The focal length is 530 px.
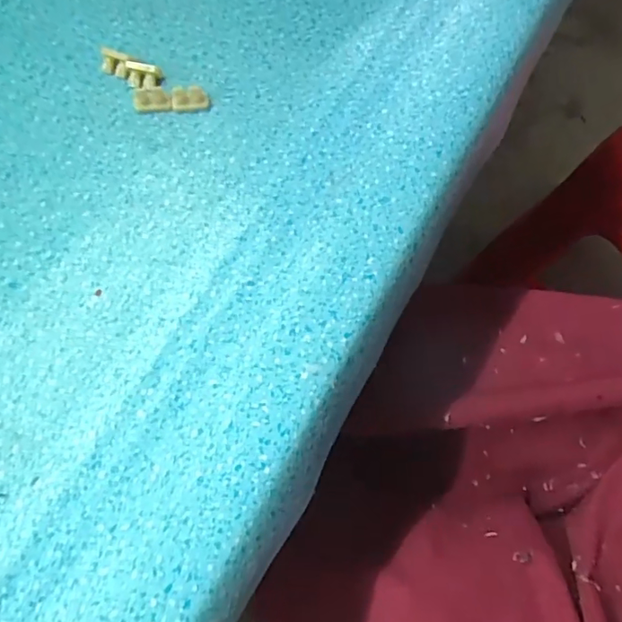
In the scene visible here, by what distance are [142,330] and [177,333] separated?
0.014 meters

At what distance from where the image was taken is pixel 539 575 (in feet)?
0.976

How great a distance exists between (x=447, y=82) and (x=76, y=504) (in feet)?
0.827

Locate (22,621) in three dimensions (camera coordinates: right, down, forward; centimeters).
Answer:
(-9.7, 10.5, 18.1)

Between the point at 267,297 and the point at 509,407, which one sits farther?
the point at 509,407

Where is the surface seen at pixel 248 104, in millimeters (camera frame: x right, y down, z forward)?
(-31, -101, 260)

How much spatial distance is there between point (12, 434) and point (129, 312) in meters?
0.063

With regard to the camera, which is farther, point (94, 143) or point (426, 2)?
point (426, 2)

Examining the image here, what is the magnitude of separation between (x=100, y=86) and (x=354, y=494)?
258mm

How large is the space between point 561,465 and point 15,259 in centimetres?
33.6

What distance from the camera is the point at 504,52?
10.86 inches

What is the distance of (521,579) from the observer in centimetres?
29.7

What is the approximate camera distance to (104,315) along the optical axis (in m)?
0.220

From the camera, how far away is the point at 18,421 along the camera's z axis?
20.4 centimetres

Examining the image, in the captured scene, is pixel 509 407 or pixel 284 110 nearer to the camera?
pixel 284 110

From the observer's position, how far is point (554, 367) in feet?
1.106

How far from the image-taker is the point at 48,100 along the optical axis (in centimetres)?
25.7

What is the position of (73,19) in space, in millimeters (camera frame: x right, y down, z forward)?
(-124, -152, 277)

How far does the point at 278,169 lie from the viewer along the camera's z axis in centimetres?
24.7

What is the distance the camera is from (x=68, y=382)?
0.210 meters

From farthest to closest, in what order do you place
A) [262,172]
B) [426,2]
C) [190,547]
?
1. [426,2]
2. [262,172]
3. [190,547]

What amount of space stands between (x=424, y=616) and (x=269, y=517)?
0.455 ft

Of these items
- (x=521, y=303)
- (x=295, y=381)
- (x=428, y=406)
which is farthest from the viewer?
(x=521, y=303)
